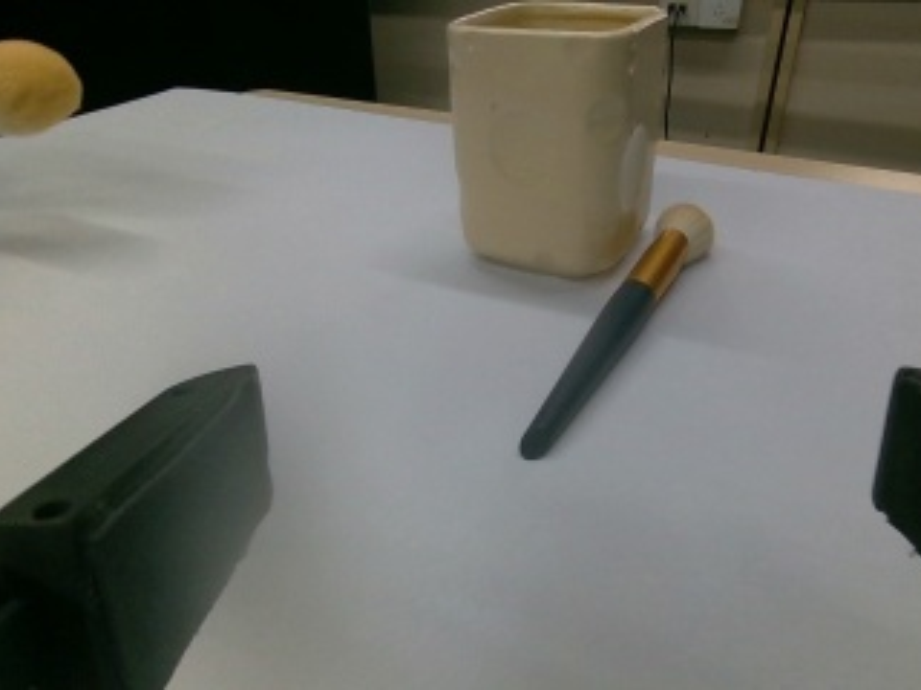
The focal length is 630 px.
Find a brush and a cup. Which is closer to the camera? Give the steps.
Brush: pixel (683, 242), depth ≈ 28.9 cm
Cup: pixel (559, 64), depth ≈ 24.0 cm
Compare the depths: 24.0 < 28.9
Answer: cup
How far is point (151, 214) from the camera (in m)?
0.383
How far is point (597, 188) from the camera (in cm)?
26.6
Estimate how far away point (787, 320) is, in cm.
26.7
